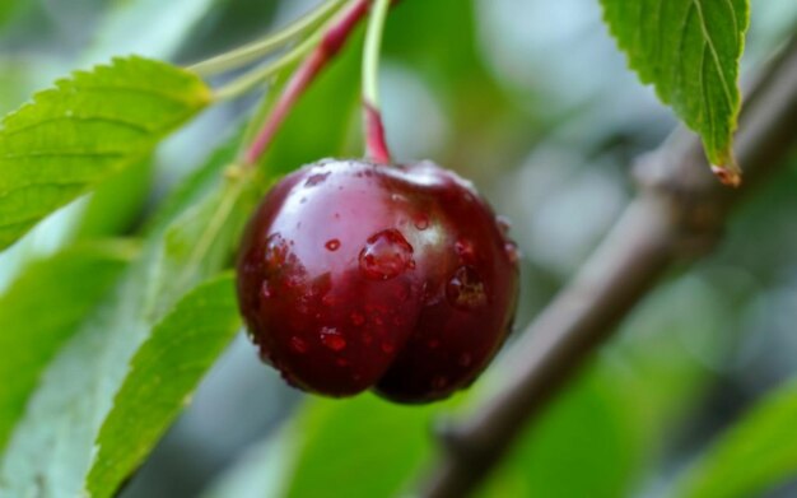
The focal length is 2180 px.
From the camera, how far is the dew drop at (x=386, y=255)?
[A] 16.8cm [B] 28.8cm
Answer:
[A]
Judge whether the red cherry at (x=378, y=280) lies more than 9.4cm away from the camera.
[A] Yes [B] No
Answer:
[A]
How much is the distance from the red cherry at (x=378, y=280) to the dew drop at (x=386, y=255)?
Answer:
0.2cm
